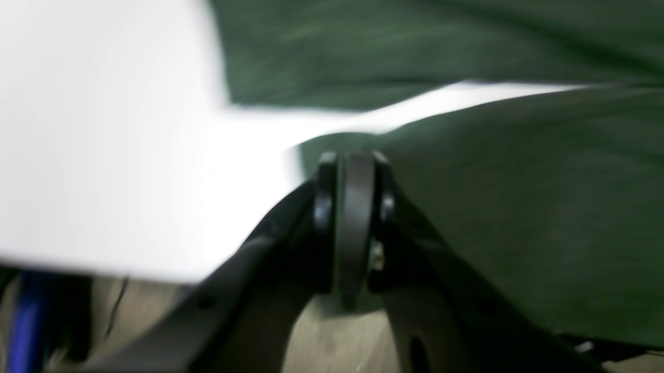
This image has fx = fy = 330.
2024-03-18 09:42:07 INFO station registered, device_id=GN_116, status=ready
Q: Estimate the true distance between the fabric located at x=564, y=205 and the surface at x=191, y=72.
A: 184 mm
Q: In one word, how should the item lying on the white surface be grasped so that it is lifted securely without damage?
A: Gently
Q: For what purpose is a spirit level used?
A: A spirit level is used to check whether a surface is perfectly horizontal or vertical.
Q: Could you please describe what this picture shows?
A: A black gripper is positioned over dark green cloth lying on a white surface, with a blurred, cluttered area visible below the edge.
Q: What's the distance to the fabric located at x=564, y=205 from the camera position?
A: 141 mm
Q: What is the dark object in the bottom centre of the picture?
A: A black robotic gripper
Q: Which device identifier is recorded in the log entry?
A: The recorded device identifier is GN_116.
Q: For the surface at x=322, y=203 and the surface at x=54, y=83, whose distance to the camera is larger?
A: The surface at x=54, y=83
Q: Which has the larger depth value, the surface at x=416, y=304 or the surface at x=137, y=7?
A: The surface at x=137, y=7
